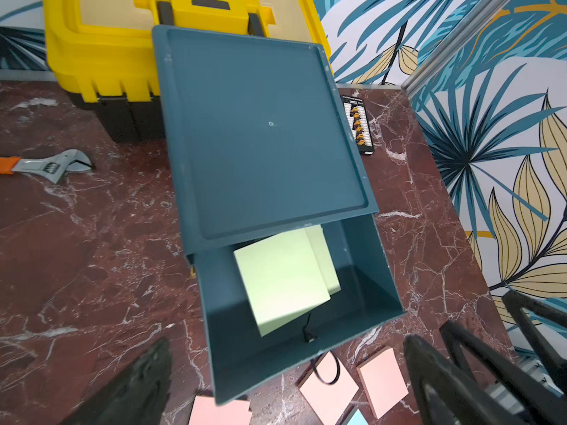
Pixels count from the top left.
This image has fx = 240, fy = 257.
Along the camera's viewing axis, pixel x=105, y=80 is 268 millimetres out.
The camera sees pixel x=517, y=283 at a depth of 560 millimetres.
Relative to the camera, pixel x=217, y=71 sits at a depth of 230 millimetres.
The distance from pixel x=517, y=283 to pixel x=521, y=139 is 318 millimetres.
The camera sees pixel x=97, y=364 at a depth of 314 millimetres.
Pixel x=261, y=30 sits 327 millimetres from the camera.
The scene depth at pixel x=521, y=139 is 513 millimetres.
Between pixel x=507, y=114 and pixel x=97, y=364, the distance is 875 millimetres.
